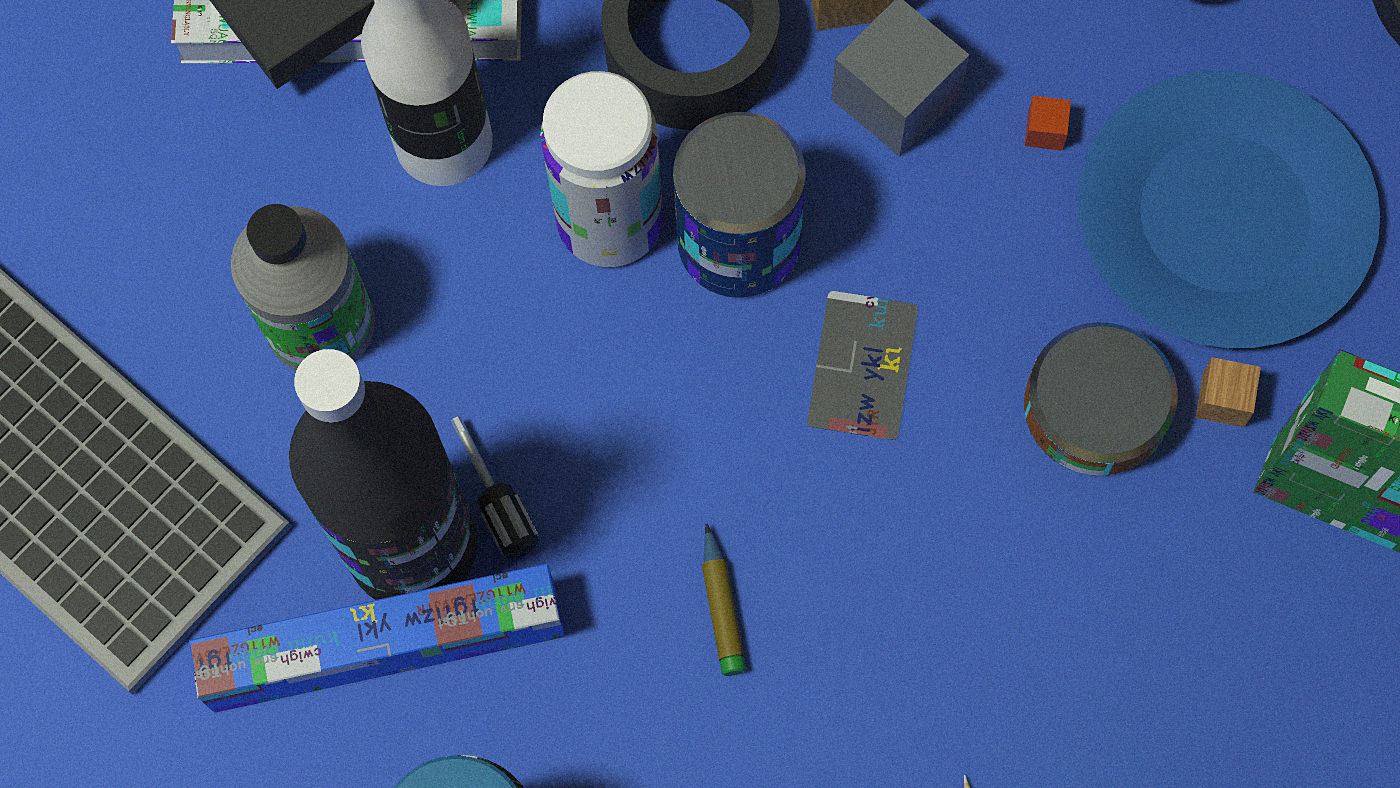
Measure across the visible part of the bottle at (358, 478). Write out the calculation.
Real span ≈ 7.3 cm
Endpoints: (304, 500), (442, 445)
Span in pixels = √((442 − 304)² + (500 − 445)²) = 149 px
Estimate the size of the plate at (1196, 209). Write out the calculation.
Real span ≈ 17.8 cm
Endpoints: (1078, 209), (1378, 209)
Span in pixels = 1378 − 1078 = 300 px
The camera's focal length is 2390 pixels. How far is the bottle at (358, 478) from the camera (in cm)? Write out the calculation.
Distance from the camera = focal length × real span ÷ span in pixels = 2390 × 7.3 ÷ 149 = 117.1 cm
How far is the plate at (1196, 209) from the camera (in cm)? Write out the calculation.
Distance from the camera = focal length × real span ÷ span in pixels = 2390 × 17.8 ÷ 300 = 141.8 cm
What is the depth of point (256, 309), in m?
1.322
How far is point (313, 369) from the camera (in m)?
1.097
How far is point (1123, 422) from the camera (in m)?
1.362
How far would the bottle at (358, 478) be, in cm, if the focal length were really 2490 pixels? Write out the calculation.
Distance from the camera = focal length × real span ÷ span in pixels = 2490 × 7.3 ÷ 149 = 122.0 cm
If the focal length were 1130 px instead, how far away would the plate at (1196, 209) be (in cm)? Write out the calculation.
Distance from the camera = focal length × real span ÷ span in pixels = 1130 × 17.8 ÷ 300 = 67.0 cm
